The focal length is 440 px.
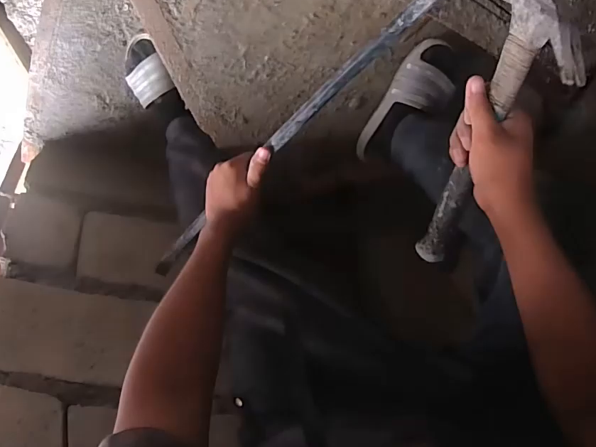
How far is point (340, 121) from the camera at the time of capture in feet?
2.72

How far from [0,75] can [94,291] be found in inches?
60.71

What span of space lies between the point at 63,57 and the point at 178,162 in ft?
1.27

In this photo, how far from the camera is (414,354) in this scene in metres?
0.52

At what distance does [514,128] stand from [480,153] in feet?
0.13

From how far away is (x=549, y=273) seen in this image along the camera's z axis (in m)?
0.33

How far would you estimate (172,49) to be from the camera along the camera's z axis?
66.2cm

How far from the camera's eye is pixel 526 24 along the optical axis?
11.15 inches

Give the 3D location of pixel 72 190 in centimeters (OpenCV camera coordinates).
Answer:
(-51.0, -5.9, 88.4)

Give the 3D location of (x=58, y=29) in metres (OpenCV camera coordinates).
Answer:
(-0.537, -0.390, 0.773)

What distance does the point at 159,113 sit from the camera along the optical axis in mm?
1038

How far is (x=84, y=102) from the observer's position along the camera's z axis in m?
0.90

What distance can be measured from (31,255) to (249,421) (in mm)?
543

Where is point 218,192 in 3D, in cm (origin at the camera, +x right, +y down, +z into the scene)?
(-10.5, -4.0, 57.0)

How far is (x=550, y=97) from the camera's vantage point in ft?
2.21

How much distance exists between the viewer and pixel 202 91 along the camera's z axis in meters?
0.73
